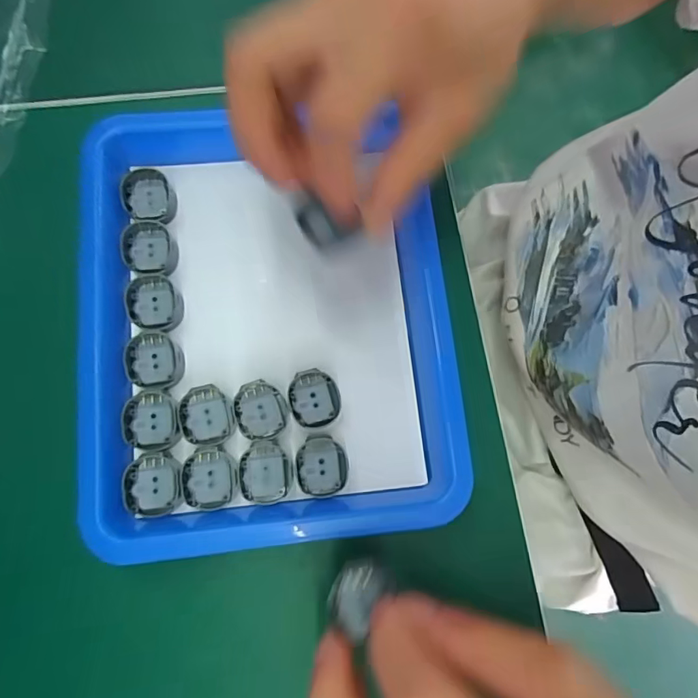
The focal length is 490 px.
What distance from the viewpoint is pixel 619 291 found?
0.846ft

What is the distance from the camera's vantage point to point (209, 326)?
25.2cm

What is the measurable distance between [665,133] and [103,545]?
32.5 centimetres

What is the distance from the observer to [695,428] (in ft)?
0.640

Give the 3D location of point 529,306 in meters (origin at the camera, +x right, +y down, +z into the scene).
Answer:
(0.111, -0.026, 0.300)

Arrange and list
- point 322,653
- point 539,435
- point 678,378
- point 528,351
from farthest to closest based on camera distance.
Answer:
point 539,435
point 528,351
point 678,378
point 322,653

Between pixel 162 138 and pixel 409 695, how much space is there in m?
0.267

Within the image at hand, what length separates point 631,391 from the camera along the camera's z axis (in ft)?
0.747

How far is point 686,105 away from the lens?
0.233 metres

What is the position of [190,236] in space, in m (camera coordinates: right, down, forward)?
(-0.084, -0.060, 0.260)

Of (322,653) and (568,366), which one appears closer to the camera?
(322,653)

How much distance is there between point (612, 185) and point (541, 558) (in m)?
0.240

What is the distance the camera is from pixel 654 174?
0.810 ft

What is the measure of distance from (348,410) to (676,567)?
7.56 inches

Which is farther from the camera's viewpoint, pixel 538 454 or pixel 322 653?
pixel 538 454

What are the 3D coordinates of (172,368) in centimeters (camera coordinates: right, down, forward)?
(-8.7, 1.0, 24.1)

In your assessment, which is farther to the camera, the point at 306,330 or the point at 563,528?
the point at 563,528

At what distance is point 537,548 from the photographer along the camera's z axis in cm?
32.8

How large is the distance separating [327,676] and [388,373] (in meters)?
0.127

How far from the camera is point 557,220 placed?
309mm

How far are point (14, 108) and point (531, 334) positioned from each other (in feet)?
1.068

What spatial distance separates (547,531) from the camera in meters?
0.326

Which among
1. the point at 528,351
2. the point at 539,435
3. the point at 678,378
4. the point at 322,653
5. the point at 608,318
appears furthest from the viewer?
the point at 539,435
